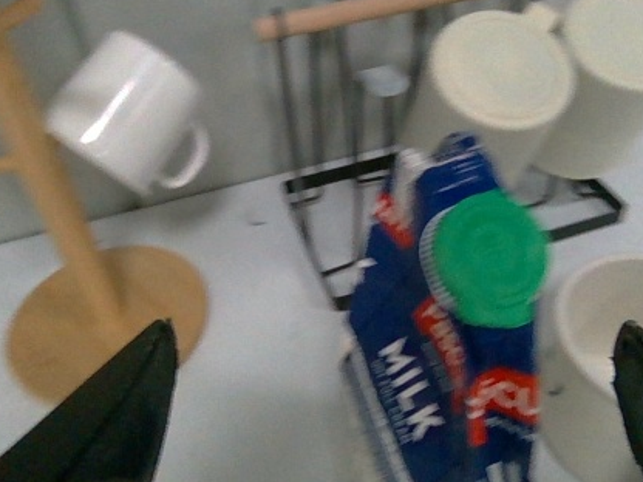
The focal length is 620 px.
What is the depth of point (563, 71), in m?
0.31
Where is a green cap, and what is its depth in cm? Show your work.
Position in the image: (489, 244)
Edges: (489, 192), (489, 326)
Apparent size = 326 - 192 = 134 px
Physical size ~ 3.4 cm
Depth = focal length * physical size / apparent size = 620 * 3.4 / 134 = 15.7 cm
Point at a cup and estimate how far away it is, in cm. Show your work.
Position in the image: (125, 113)
Edges: (103, 169), (174, 62)
Apparent size = sqrt((174 - 103)**2 + (169 - 62)**2) = 128 px
Physical size ~ 6.6 cm
Depth = focal length * physical size / apparent size = 620 * 6.6 / 128 = 32.0 cm
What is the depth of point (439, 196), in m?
0.17
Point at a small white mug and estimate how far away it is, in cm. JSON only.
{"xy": [640, 59], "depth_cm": 32.7}
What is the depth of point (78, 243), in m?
0.34
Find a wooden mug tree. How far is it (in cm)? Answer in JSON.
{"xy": [107, 294], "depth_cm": 37.4}
